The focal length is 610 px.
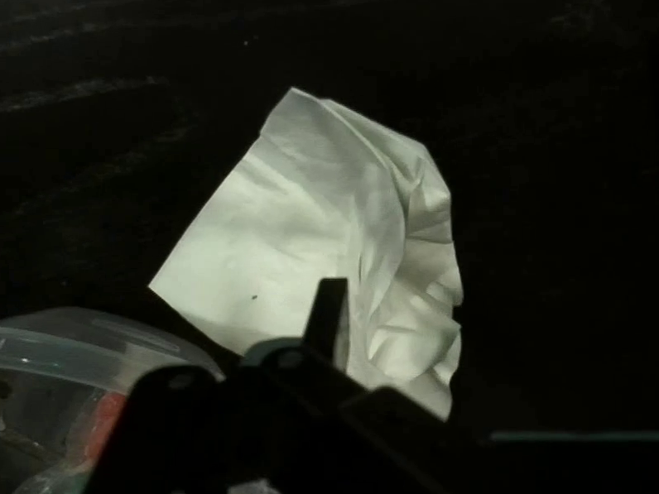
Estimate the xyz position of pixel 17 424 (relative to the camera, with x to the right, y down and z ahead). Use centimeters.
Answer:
(-12.4, 7.2, 26.1)

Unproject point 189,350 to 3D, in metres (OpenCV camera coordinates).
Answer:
(-0.065, 0.049, 0.296)

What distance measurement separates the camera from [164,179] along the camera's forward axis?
11.12 inches

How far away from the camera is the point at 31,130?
27.1cm

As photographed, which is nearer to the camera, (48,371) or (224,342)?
(48,371)

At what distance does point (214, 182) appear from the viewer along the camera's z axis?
0.285 meters

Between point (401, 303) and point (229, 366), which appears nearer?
point (401, 303)

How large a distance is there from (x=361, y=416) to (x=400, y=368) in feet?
0.621

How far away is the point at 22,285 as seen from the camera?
0.295 metres

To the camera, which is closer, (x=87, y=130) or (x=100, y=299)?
(x=87, y=130)

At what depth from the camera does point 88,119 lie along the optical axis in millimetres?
271

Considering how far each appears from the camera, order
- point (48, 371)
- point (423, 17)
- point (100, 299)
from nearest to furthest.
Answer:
point (48, 371) < point (423, 17) < point (100, 299)

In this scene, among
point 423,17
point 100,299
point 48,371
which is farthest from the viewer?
point 100,299

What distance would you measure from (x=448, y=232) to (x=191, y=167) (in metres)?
0.122

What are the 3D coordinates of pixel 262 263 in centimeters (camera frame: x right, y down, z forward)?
(-3.1, 0.8, 29.4)

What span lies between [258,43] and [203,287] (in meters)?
0.116

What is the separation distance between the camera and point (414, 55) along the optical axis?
27.1 centimetres

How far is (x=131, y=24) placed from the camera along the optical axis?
10.17 inches

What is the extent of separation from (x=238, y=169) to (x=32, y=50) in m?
0.093

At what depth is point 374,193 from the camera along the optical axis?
236 millimetres

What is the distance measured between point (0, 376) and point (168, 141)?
11.3 cm

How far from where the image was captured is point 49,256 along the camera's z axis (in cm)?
29.1

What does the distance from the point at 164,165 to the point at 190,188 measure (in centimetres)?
1.5
